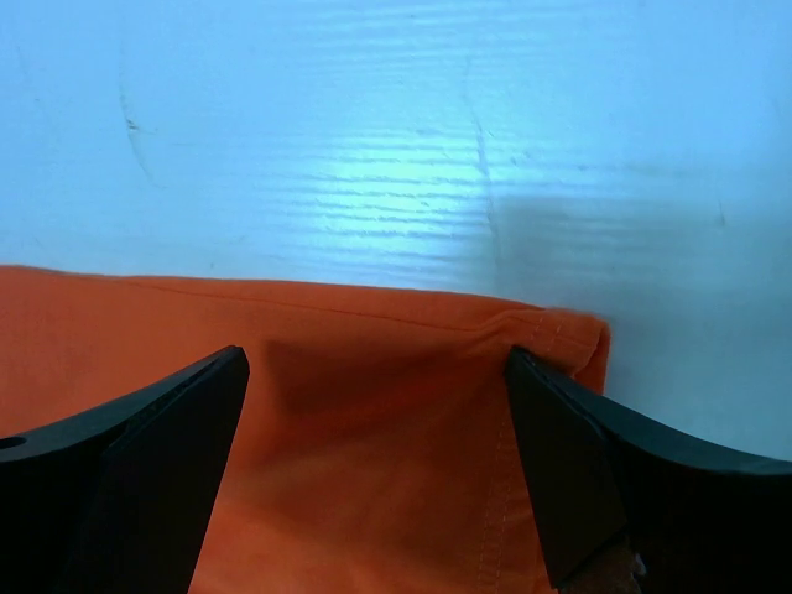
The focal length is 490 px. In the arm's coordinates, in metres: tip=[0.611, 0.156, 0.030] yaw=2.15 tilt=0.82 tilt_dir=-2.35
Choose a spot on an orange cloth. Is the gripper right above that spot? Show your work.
Orange cloth: at (373, 479)
Spot straight below the gripper: (375, 358)
Error right in the image ≈ 0.000 m
Error up in the image ≈ -0.039 m
Image right, in the arm's axes = (cos(yaw), sin(yaw)) = (cos(2.15), sin(2.15)) = (-0.547, 0.837)
Image up, in the arm's axes = (-sin(yaw), cos(yaw)) = (-0.837, -0.547)
Move = error right * image right + error up * image up = 0.000 * (-0.547, 0.837) + (-0.039) * (-0.837, -0.547) = (0.033, 0.021) m
Target = tip + move = (0.611, 0.156) + (0.033, 0.021) = (0.644, 0.177) m
Length of the move = sqrt(0.033^2 + 0.021^2) = 0.039 m
Lined up (within 0.02 m)? 0.039 >= 0.02, so no
